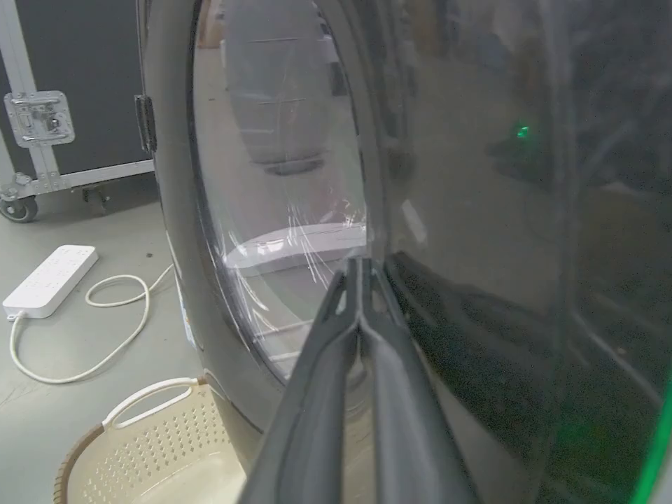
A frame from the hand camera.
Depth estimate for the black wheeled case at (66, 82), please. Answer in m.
Estimated at 0.843 m.
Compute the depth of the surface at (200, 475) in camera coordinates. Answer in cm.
Maybe 52.0 cm.
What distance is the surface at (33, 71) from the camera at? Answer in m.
That's 0.787 m.
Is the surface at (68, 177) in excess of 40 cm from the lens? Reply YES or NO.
YES
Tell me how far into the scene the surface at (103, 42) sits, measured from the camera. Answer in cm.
Close to 85.8 cm.
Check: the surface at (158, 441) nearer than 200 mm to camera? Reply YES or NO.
NO
